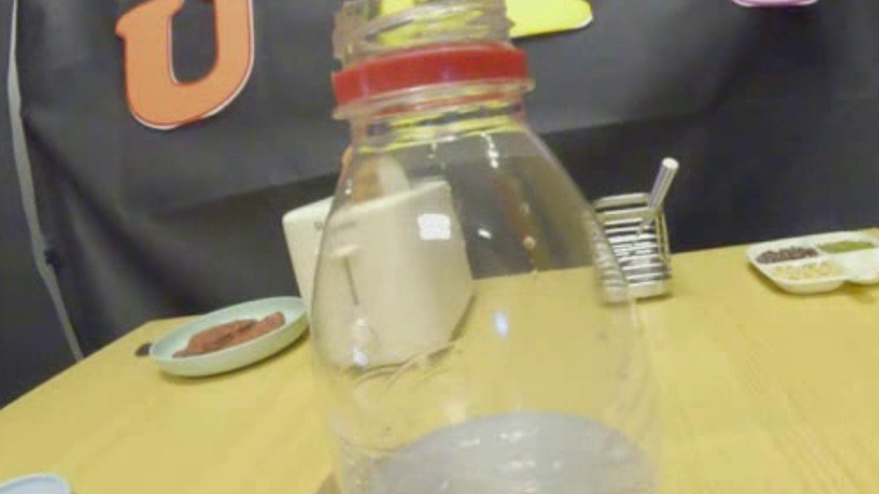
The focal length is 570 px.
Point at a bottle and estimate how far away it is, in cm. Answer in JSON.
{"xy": [480, 358], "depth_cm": 9.0}
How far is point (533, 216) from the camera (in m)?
0.091
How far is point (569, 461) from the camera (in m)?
0.093
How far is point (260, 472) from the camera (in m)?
0.326
